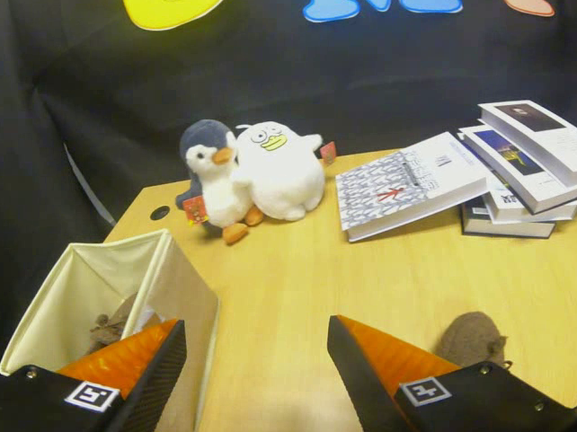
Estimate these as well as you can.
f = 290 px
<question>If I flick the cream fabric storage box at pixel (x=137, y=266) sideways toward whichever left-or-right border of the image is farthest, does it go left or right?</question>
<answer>right</answer>
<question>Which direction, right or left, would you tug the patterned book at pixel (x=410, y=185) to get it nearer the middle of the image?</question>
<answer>left</answer>
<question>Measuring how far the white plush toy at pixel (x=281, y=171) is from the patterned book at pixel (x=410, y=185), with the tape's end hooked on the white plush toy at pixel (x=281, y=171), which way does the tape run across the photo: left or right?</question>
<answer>right</answer>
